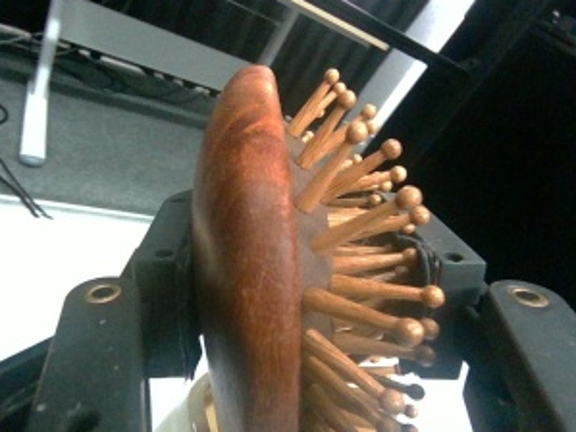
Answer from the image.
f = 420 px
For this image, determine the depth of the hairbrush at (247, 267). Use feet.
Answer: 0.2 ft or so.
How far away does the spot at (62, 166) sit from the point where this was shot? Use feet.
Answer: It's about 4.1 ft away.
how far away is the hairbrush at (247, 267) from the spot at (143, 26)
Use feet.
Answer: Around 5.1 ft.
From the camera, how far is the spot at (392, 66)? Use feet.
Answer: About 7.8 ft from the camera.
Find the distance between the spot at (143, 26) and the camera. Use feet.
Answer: Close to 4.5 ft.
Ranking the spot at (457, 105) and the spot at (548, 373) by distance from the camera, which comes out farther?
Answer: That would be the spot at (457, 105).
